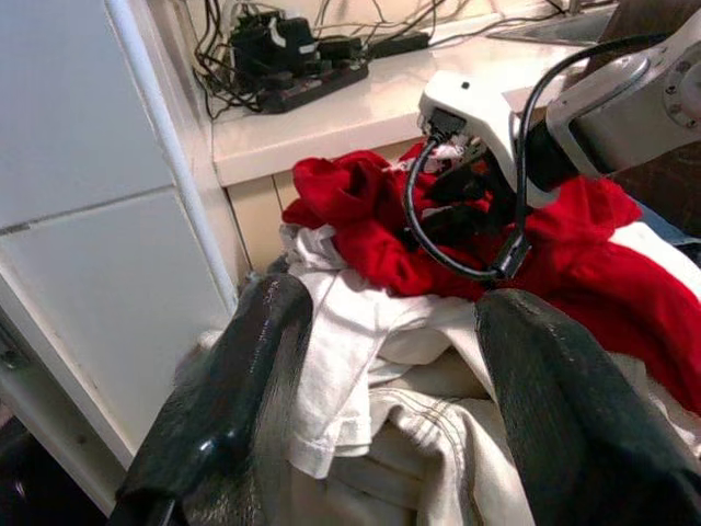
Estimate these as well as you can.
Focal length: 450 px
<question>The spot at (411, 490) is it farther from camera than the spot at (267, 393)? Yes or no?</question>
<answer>Yes</answer>
